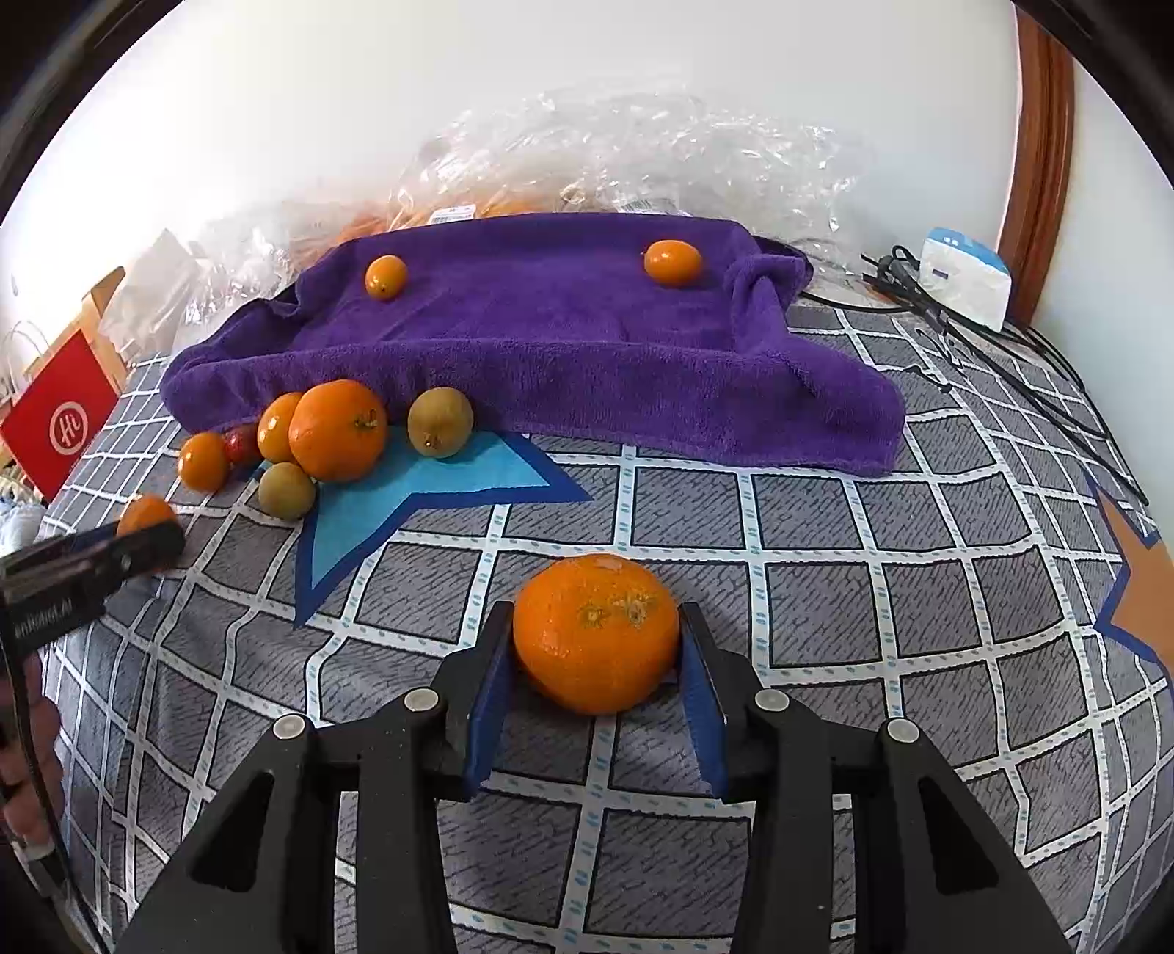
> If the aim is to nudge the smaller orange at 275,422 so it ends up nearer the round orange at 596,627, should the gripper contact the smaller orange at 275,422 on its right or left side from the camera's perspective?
Left
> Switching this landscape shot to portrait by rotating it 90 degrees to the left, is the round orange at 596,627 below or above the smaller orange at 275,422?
Above
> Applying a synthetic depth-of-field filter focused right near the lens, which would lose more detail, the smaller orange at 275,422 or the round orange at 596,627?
The smaller orange
